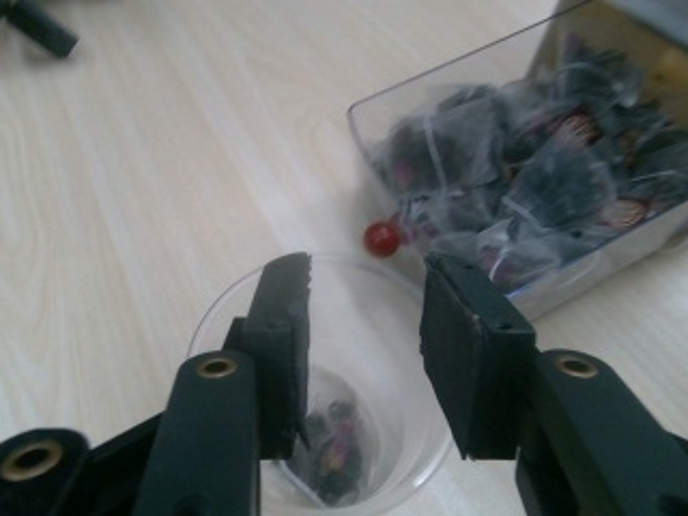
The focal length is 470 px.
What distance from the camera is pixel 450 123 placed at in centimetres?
21.7

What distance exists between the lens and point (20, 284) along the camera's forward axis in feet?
0.76

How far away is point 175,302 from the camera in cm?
23.0

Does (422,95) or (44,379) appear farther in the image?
(422,95)

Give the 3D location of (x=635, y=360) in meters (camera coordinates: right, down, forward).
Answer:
(0.141, 0.050, 0.232)

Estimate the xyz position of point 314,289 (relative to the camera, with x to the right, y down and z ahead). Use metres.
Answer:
(-0.015, 0.016, 0.240)

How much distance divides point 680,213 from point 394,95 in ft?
0.44

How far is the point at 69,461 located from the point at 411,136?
19.7cm

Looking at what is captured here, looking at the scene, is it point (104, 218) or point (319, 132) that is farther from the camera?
point (319, 132)

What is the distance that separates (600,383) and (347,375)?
160 mm

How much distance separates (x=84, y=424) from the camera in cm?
19.6

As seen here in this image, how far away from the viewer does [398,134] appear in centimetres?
22.8

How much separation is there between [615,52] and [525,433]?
0.785ft

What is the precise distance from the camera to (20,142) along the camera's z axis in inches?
11.20

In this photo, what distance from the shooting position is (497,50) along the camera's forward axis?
24.4 cm

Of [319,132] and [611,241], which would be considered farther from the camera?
[319,132]

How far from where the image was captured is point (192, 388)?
64 mm

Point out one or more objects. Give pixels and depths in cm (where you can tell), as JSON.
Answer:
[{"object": "clear cup", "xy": [321, 431]}, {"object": "dark packet", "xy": [336, 456], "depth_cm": 18.0}]
